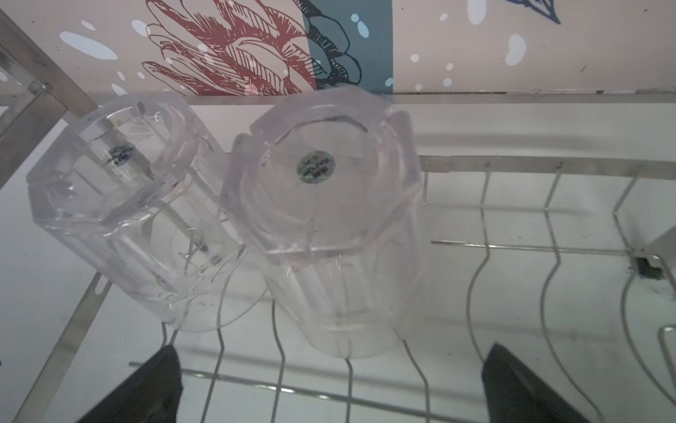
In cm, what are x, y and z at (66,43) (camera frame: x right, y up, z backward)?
(-33.2, 19.3, -35.5)

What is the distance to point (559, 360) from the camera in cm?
18.7

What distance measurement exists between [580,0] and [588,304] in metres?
0.224

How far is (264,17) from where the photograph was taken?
29.4 centimetres

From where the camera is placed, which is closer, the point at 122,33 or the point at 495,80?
the point at 495,80

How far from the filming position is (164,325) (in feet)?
0.751

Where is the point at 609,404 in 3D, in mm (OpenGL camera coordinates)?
(145, -96, -175)

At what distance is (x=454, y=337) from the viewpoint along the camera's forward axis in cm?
20.0

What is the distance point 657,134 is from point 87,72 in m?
0.613

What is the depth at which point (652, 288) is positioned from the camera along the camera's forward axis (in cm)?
19.6

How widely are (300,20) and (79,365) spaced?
323mm

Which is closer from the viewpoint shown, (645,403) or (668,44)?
(645,403)

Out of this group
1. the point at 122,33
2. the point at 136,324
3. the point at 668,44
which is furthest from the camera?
the point at 122,33

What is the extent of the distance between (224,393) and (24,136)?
169mm

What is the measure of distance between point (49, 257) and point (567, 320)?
1.334ft

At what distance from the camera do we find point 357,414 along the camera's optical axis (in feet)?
0.619

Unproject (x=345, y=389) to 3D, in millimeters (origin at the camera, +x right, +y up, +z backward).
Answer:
(5, -100, -195)

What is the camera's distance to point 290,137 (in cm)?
10.7

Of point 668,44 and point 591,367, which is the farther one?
point 668,44

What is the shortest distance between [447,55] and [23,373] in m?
0.426

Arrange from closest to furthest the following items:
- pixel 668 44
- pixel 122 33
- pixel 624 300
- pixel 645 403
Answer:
1. pixel 645 403
2. pixel 624 300
3. pixel 668 44
4. pixel 122 33

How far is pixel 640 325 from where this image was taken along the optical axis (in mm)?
189

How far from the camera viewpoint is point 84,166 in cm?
12.0
